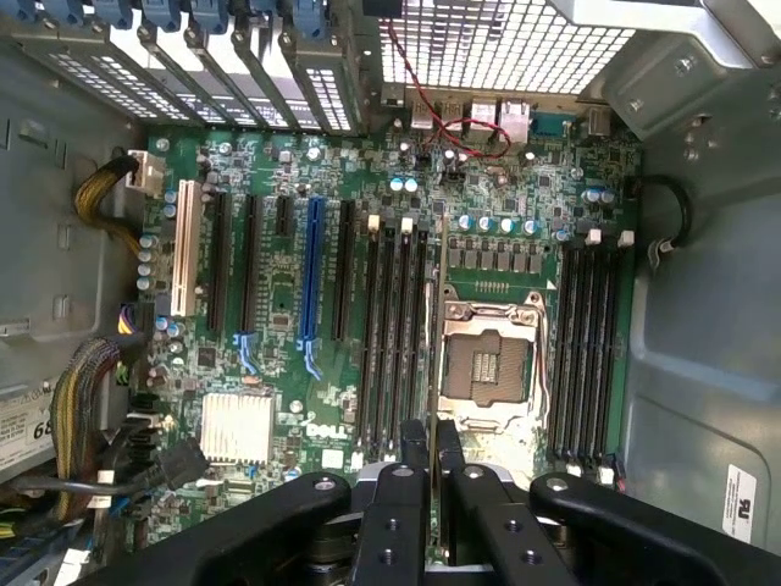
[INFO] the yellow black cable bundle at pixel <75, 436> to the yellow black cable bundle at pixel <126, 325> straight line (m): 0.068
